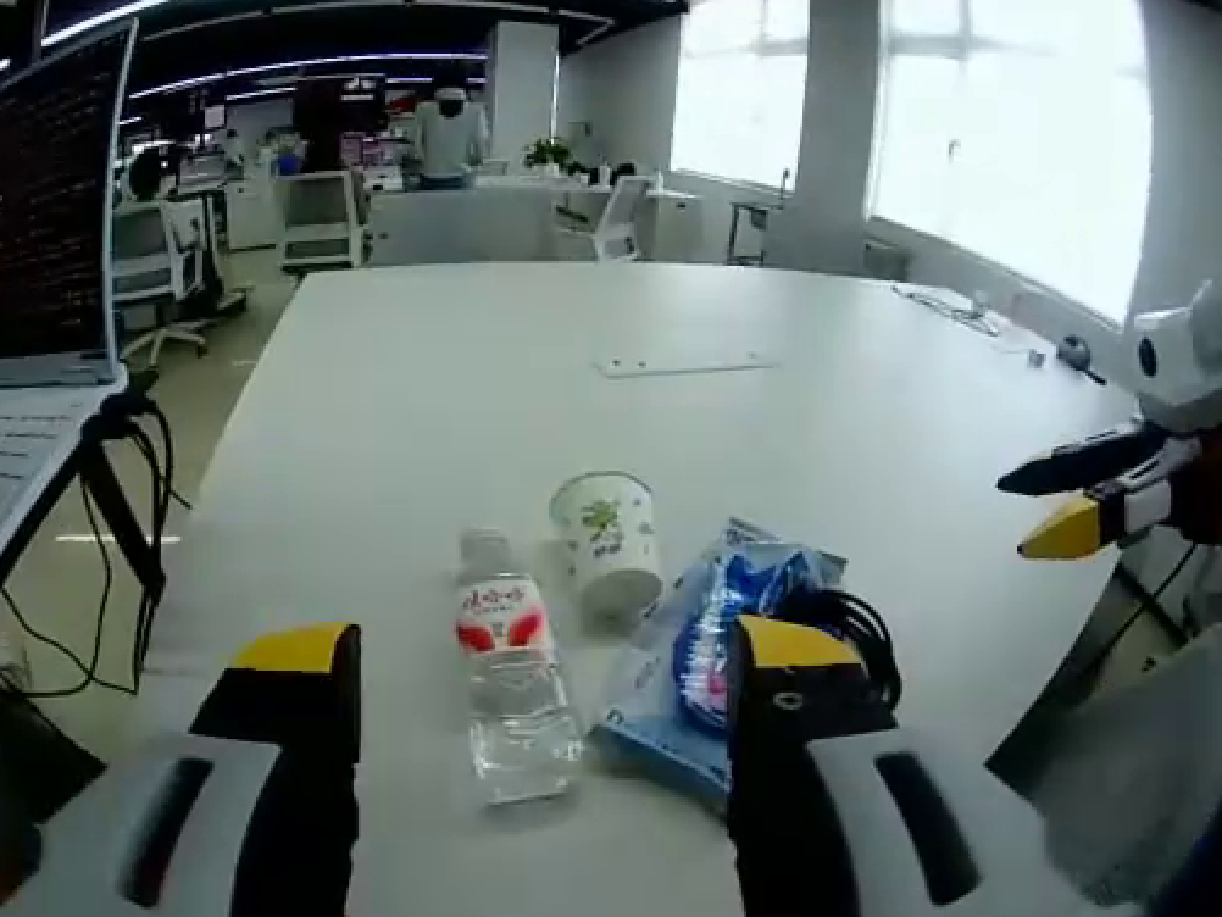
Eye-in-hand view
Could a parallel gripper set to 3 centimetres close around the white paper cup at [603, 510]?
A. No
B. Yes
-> A.
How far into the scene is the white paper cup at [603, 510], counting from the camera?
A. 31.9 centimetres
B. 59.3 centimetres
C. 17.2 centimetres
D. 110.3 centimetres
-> A.
